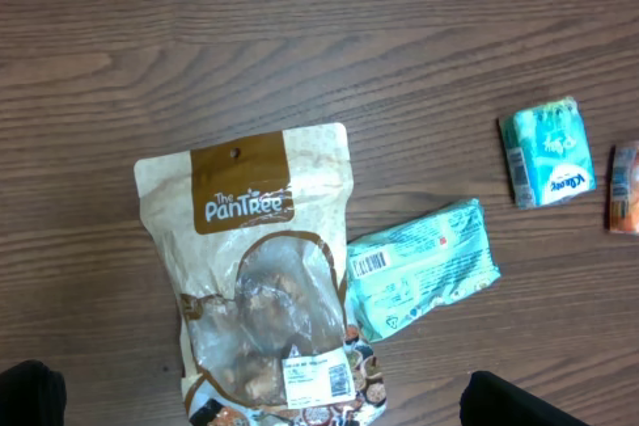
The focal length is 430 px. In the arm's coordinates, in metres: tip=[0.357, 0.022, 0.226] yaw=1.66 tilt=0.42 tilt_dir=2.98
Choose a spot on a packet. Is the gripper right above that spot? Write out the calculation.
Packet: at (420, 262)
Where the gripper would land: (227, 271)
Error right in the picture ≈ 0.146 m
Error up in the picture ≈ 0.005 m
Picture right, in the arm's axes = (cos(yaw), sin(yaw)) = (cos(1.66), sin(1.66)) = (-0.089, 0.996)
Picture up, in the arm's axes = (-sin(yaw), cos(yaw)) = (-0.996, -0.089)
Move = error right × picture right + error up × picture up = 0.146 × (-0.089, 0.996) + 0.005 × (-0.996, -0.089) = (-0.018, 0.145) m
Goal = tip + move = (0.357, 0.022) + (-0.018, 0.145) = (0.339, 0.167) m
Length of the move = √((-0.018)² + 0.145²) = 0.146 m
Lined up (within 0.02 m)? 0.146 ≥ 0.02, so no
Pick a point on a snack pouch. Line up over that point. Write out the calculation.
Snack pouch: at (242, 198)
Where the gripper would land: (227, 271)
Error right in the picture ≈ 0.010 m
Error up in the picture ≈ 0.049 m
Picture right, in the arm's axes = (cos(yaw), sin(yaw)) = (cos(1.66), sin(1.66)) = (-0.089, 0.996)
Picture up, in the arm's axes = (-sin(yaw), cos(yaw)) = (-0.996, -0.089)
Move = error right × picture right + error up × picture up = 0.010 × (-0.089, 0.996) + 0.049 × (-0.996, -0.089) = (-0.050, 0.006) m
Goal = tip + move = (0.357, 0.022) + (-0.050, 0.006) = (0.307, 0.028) m
Length of the move = √((-0.050)² + 0.006²) = 0.050 m
Lined up before the move (within 0.02 m)? 0.050 ≥ 0.02, so no
